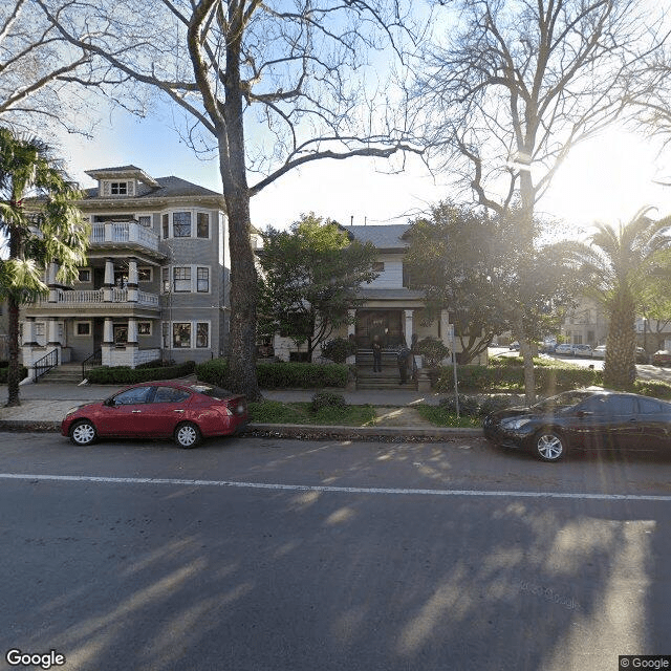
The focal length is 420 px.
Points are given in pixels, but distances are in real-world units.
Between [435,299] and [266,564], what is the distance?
11906mm

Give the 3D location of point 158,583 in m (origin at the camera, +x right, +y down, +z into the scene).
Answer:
(-1.54, 2.15, 3.64)

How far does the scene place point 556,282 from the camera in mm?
11109

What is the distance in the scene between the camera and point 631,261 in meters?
15.7

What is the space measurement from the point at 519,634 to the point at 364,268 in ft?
53.4

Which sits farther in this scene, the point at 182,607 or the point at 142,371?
the point at 142,371

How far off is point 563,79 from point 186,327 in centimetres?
2080

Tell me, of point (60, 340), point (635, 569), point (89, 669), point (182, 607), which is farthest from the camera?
point (60, 340)

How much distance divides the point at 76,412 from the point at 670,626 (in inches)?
393

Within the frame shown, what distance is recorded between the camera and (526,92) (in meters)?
17.2

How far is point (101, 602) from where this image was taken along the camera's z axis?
3377 mm

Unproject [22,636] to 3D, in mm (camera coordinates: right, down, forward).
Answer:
(-2231, 2149, 2986)

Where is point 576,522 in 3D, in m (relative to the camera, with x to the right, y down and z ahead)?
(2.89, 2.24, 5.02)

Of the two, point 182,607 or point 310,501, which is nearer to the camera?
point 182,607

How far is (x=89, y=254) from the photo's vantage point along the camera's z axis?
22078 mm

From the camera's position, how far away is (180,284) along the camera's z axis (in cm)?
2353

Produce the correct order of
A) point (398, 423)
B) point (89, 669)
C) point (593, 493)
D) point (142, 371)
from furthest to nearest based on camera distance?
point (142, 371), point (398, 423), point (593, 493), point (89, 669)

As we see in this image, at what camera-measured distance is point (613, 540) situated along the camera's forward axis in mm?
4555

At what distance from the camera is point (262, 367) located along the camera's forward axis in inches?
652

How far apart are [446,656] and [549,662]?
0.67 m

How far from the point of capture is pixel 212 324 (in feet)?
76.8

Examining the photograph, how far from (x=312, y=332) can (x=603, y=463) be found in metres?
13.3

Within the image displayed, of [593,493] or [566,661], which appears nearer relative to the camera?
[566,661]
